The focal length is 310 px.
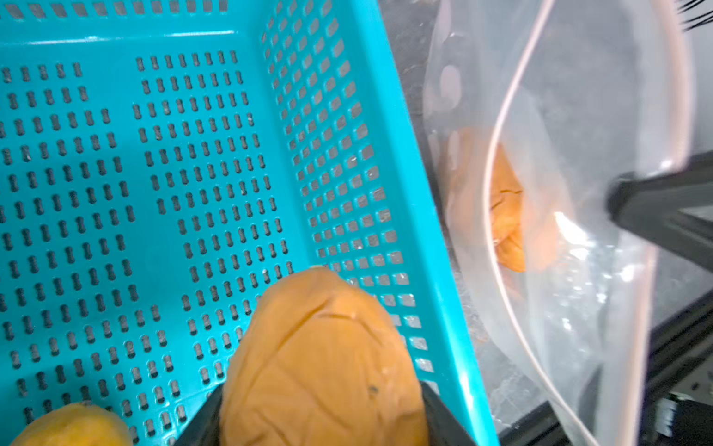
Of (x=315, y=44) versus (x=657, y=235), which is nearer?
(x=657, y=235)

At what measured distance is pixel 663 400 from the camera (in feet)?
1.287

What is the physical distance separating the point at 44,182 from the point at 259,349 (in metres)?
0.191

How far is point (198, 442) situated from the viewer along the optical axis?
2.62 inches

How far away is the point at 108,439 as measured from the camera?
0.448 ft

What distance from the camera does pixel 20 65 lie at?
0.165 m

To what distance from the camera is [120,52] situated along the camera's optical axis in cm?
19.0

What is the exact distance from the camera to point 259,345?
0.250 feet

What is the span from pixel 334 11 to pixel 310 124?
60 millimetres

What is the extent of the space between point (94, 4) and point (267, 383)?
0.741ft

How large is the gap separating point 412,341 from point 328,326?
10.7 cm

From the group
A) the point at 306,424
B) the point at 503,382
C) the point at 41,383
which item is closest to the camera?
the point at 306,424

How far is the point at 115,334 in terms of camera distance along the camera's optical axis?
17.1 cm

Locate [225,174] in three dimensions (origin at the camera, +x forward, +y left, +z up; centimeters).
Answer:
(21.4, 9.5, 3.2)

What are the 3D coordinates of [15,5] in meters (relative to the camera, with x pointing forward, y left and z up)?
(0.150, 0.187, 0.112)

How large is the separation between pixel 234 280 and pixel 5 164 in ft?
0.477

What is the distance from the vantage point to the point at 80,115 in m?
0.176

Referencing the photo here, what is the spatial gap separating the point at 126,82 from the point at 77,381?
17.6 centimetres

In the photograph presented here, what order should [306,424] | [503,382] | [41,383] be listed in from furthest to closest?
[503,382] → [41,383] → [306,424]

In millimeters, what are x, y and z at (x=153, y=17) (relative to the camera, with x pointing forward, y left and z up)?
(188, 132, 124)

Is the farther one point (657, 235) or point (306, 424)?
point (657, 235)

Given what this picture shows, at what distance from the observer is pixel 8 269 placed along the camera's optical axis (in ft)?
0.498

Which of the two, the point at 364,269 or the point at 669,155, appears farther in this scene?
the point at 364,269
